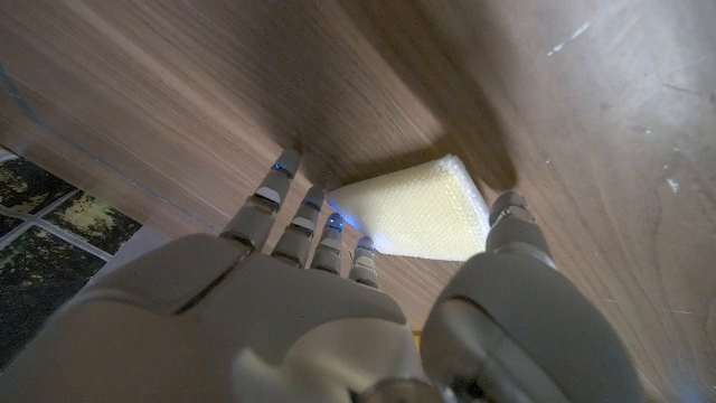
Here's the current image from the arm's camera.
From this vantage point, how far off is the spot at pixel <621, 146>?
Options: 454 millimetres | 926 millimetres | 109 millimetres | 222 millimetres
109 millimetres
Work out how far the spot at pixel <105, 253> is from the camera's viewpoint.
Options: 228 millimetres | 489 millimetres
489 millimetres
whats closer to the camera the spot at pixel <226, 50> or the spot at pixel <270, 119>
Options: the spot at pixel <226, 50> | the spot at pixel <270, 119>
the spot at pixel <226, 50>
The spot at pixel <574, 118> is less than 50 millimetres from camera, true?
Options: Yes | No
No
